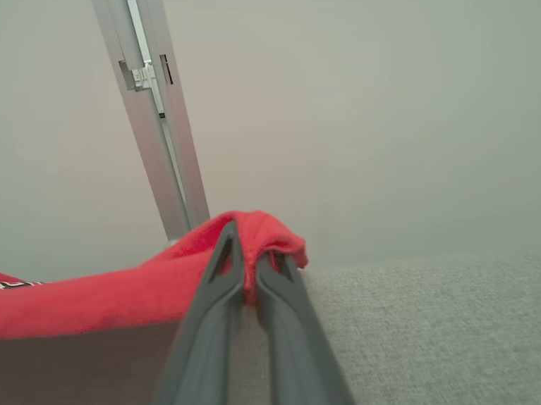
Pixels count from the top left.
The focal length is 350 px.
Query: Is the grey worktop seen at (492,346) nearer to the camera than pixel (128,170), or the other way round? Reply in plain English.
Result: Going with the grey worktop seen at (492,346).
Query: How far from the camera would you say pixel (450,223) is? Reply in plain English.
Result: 19.7 inches, roughly.
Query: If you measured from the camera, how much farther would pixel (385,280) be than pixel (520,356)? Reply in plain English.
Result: Close to 2.5 inches.
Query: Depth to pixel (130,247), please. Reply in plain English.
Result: I'd say 20.6 inches.
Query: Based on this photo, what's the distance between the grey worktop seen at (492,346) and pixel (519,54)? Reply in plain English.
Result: Best guess: 14.5 inches.
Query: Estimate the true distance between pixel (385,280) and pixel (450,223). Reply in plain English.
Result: They're about 12.6 inches apart.
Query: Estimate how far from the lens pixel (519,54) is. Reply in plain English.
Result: It's about 15.9 inches away.
